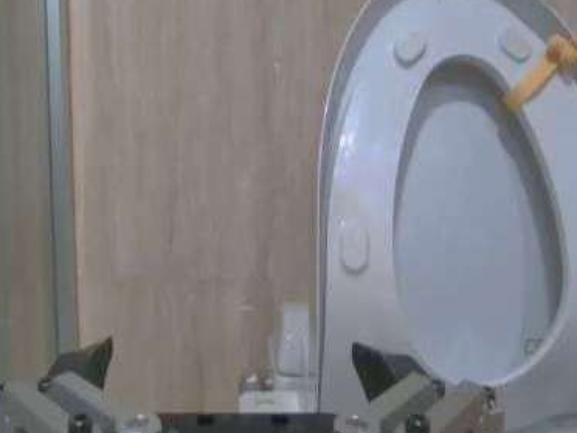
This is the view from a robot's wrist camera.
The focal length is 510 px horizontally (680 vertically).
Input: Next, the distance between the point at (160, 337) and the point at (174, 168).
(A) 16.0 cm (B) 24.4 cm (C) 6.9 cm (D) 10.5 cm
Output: B
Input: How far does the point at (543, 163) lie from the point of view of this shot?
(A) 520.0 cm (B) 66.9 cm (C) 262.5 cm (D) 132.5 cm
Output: B
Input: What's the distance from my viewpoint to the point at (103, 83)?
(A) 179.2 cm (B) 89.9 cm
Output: B
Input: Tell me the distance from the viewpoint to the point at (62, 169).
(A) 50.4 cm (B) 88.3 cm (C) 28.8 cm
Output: B
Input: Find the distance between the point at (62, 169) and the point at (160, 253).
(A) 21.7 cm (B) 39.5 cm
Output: A
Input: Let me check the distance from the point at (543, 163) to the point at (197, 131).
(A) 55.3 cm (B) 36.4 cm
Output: A
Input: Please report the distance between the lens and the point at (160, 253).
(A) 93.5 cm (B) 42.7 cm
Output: A
